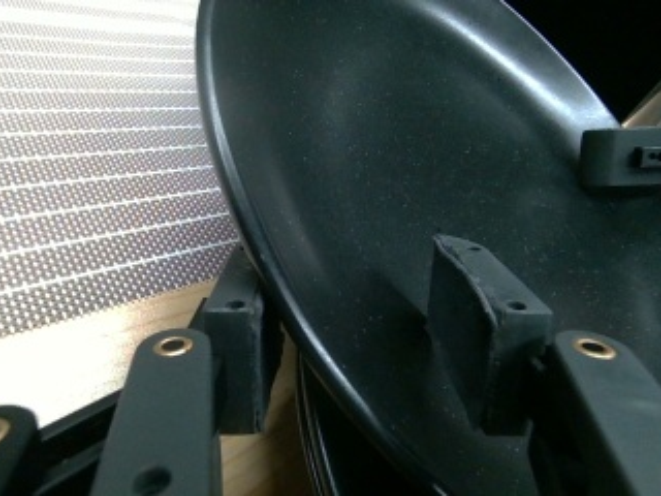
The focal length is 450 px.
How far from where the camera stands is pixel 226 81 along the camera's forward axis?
93 millimetres

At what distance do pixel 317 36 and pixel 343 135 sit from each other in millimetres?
36

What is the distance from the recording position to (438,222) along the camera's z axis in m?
0.152

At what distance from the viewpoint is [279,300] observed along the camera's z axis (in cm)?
7.6

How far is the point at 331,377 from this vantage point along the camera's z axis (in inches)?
2.84

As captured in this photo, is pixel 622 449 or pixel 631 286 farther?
pixel 631 286

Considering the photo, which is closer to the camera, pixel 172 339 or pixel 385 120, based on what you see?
pixel 172 339

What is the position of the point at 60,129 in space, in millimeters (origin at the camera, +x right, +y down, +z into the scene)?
(-98, -43, 158)

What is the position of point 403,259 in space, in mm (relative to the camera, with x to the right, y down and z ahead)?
(20, 3, 126)

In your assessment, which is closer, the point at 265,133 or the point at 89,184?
the point at 265,133

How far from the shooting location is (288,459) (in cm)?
11.7

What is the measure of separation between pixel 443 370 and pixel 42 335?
0.323ft

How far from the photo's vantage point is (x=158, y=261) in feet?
0.455

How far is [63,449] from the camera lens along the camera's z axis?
6.0cm

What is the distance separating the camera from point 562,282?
17.0cm

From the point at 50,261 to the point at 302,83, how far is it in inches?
3.47

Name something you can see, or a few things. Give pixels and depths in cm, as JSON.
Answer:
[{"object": "top plate", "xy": [410, 156], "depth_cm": 16.3}, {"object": "mat", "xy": [29, 156], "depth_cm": 14.4}]

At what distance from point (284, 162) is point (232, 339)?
48 millimetres
